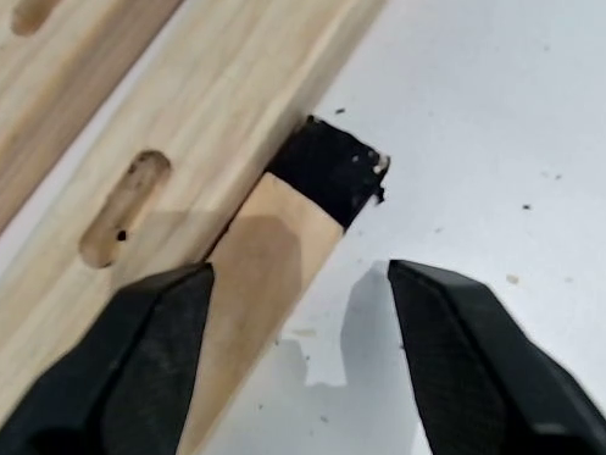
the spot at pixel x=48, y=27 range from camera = 12.2 cm.
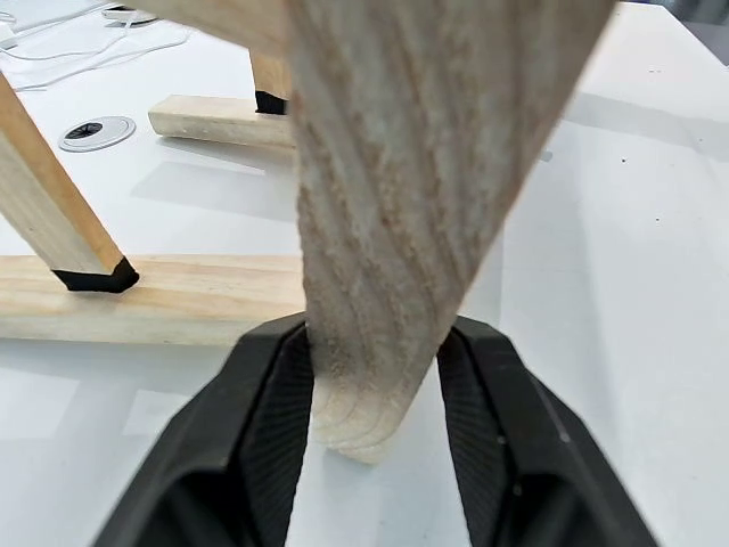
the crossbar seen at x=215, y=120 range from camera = 26.0 cm.
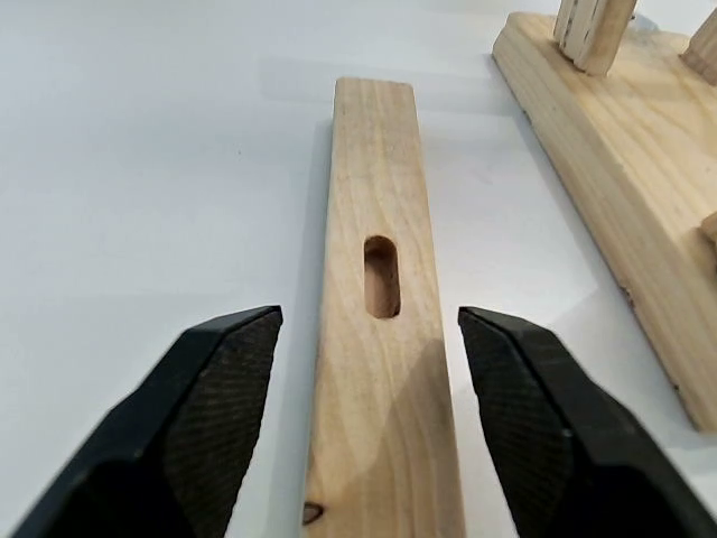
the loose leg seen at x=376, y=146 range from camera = 13.1 cm.
